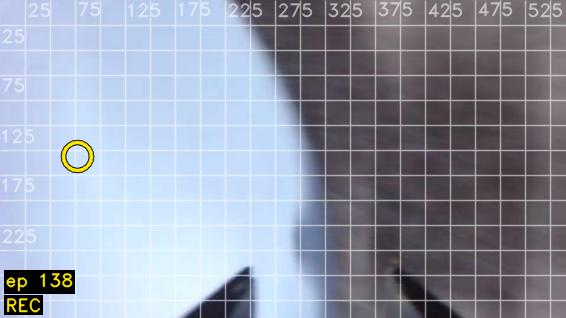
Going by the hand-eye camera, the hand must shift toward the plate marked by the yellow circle up.
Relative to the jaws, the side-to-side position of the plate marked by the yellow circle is 8cm to the left.
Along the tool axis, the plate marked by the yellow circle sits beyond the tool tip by 7cm.
